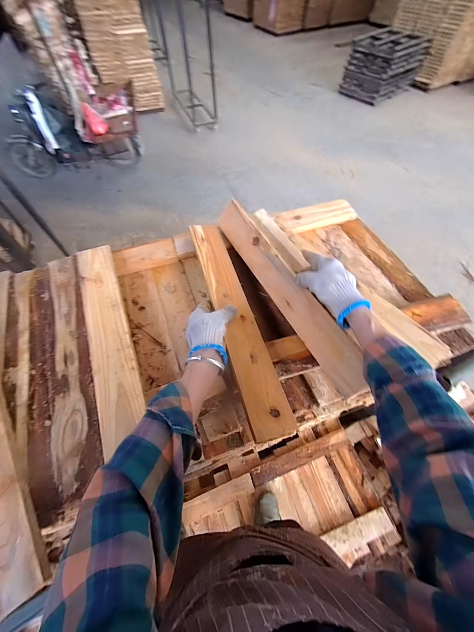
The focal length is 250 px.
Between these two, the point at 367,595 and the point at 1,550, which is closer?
the point at 367,595

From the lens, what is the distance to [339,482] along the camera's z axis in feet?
3.62

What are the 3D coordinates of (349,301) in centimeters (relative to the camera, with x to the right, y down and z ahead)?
(17.4, -2.2, 38.2)

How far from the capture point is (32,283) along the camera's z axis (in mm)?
526

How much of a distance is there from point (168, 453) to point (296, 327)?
30.4cm

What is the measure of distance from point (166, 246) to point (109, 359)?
0.31m

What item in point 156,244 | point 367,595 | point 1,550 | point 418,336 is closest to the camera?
point 367,595

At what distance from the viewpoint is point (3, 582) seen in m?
0.28

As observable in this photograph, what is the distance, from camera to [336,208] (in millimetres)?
682

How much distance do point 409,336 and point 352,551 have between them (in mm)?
1026

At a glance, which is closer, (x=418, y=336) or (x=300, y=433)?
(x=418, y=336)

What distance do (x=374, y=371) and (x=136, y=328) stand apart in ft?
1.44

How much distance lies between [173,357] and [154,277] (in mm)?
213

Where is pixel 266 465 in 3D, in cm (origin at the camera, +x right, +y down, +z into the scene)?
(13.4, 67.8, 112.5)

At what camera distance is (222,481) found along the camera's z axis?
43.65 inches

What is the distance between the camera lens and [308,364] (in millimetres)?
459

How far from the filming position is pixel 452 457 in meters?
0.23

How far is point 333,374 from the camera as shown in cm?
43.0

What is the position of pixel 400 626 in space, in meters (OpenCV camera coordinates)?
(0.120, 0.227, 0.181)

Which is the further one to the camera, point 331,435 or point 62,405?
point 331,435

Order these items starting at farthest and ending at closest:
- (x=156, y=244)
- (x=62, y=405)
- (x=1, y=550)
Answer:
1. (x=156, y=244)
2. (x=62, y=405)
3. (x=1, y=550)

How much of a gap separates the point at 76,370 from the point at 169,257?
0.32 m

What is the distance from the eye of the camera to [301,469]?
1122 mm
